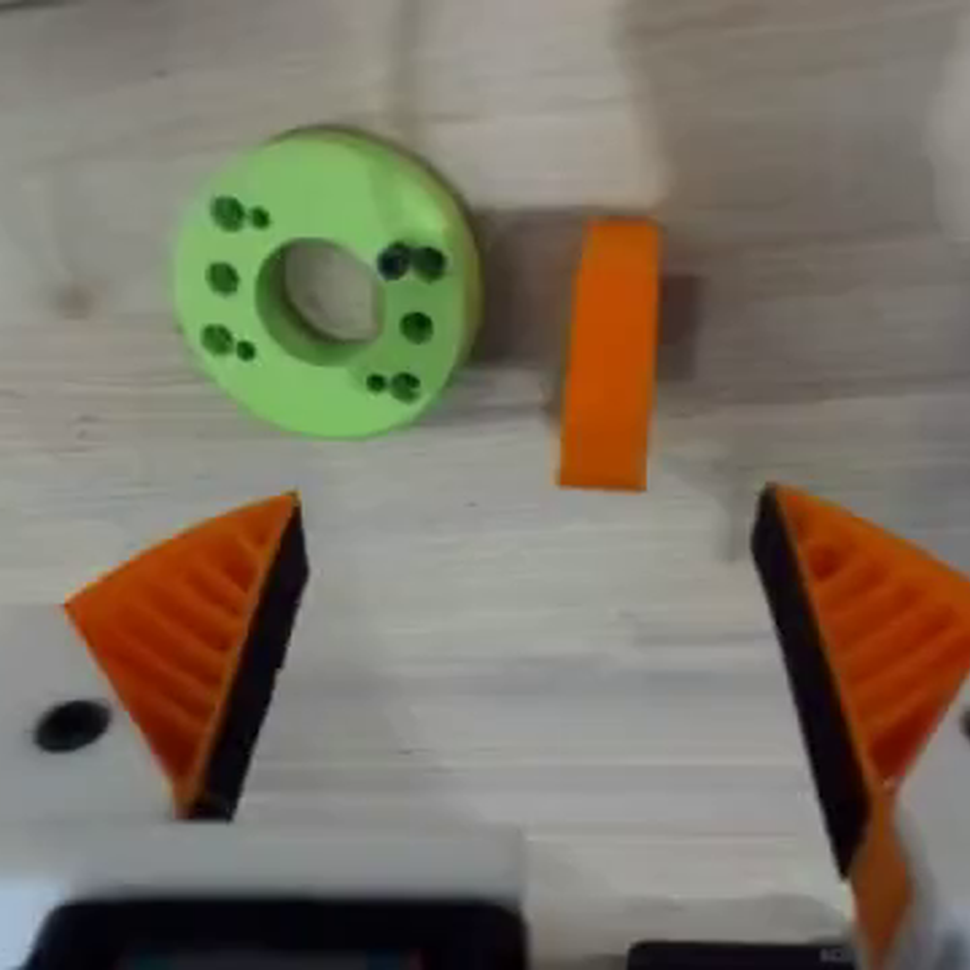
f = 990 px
Query: Measure the width of the green disc at pixel (324, 187) from the image. Answer in cm.
Result: Roughly 8.6 cm.
Query: Could you estimate how far the green disc at pixel (324, 187) is from the camera? Answer in cm.
Result: Roughly 26.6 cm.
